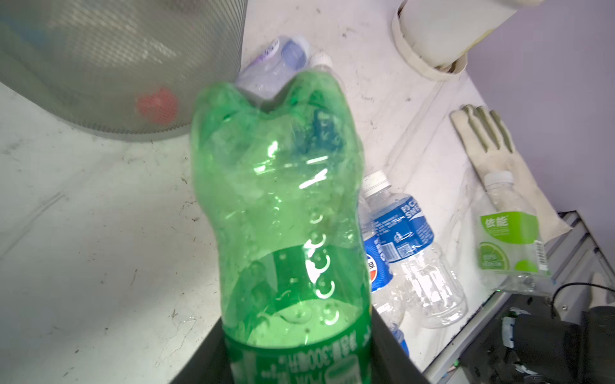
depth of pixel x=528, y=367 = 27 cm.
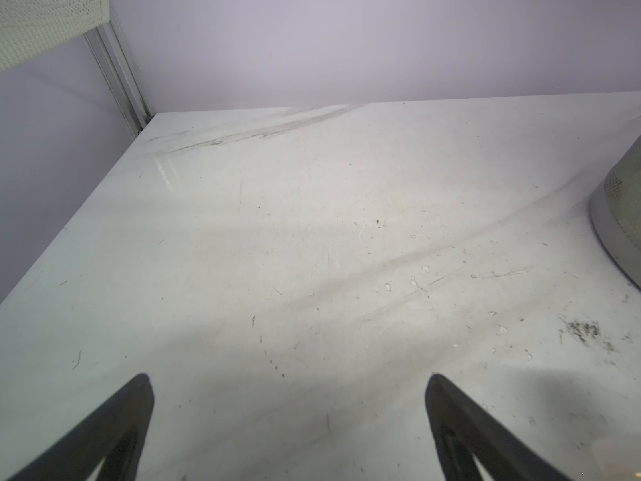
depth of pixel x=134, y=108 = 38 cm.
